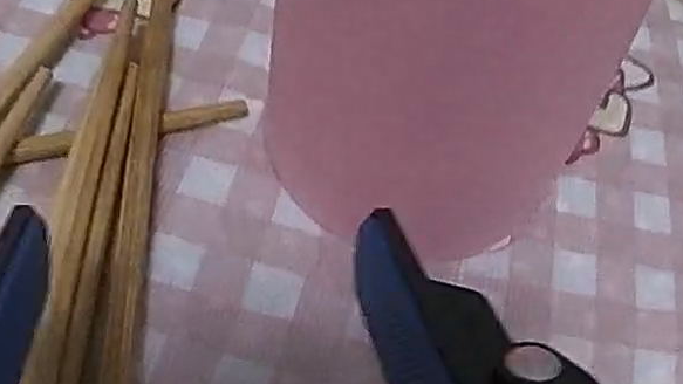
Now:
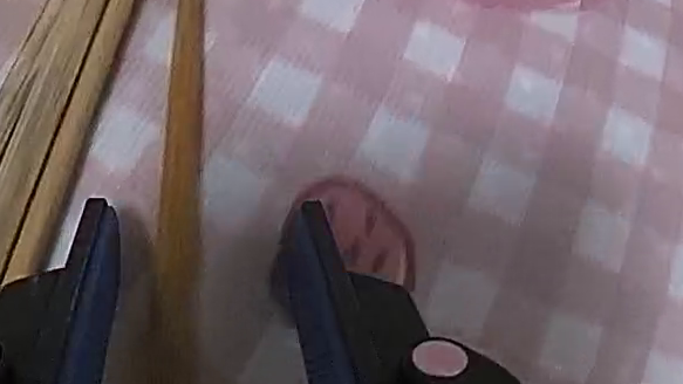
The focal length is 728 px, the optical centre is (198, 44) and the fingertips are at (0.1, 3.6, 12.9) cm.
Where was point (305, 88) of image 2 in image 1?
[257, 380]
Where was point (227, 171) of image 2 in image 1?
out of view
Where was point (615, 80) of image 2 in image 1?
[551, 308]
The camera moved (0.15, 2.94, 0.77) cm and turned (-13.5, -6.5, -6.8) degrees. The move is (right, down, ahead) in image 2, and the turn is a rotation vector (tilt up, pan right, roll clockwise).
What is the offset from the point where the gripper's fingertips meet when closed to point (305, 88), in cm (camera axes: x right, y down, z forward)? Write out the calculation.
In image 1: (257, 380)
Lens distortion: too large to triangulate
Depth ~ 14.6 cm
Right of the camera = (x - centre x) * depth / focal length = (305 - 198) * 14.6 / 728 = 2.1 cm
Down from the camera = (y - centre y) * depth / focal length = (88 - 44) * 14.6 / 728 = 0.9 cm
From the fingertips = (right, down, depth) - fingertips = (2.1, 0.9, 14.6) - (0.1, 3.6, 12.9) = (2.0, -2.7, 1.7) cm
Between the fingers? no
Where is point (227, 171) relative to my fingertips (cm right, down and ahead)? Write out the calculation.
In image 1: out of view, so can't triangulate
Depth ~ 13.6 cm
Right of the camera = (x - centre x) * depth / focal length = (227 - 198) * 13.6 / 728 = 0.5 cm
Down from the camera = (y - centre y) * depth / focal length = (171 - 44) * 13.6 / 728 = 2.4 cm
From the fingertips = (right, down, depth) - fingertips = (0.5, 2.4, 13.6) - (0.1, 3.6, 12.9) = (0.4, -1.2, 0.7) cm
Between the fingers? maybe
